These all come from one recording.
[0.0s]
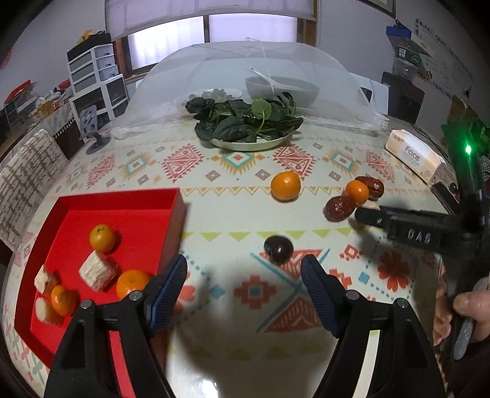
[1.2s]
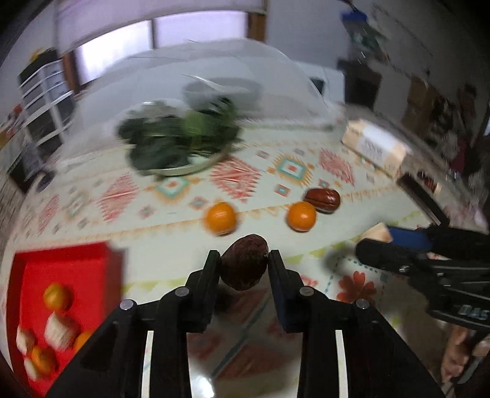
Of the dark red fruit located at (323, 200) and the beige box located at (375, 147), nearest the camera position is the dark red fruit.
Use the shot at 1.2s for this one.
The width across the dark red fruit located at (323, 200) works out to 3.2 cm.
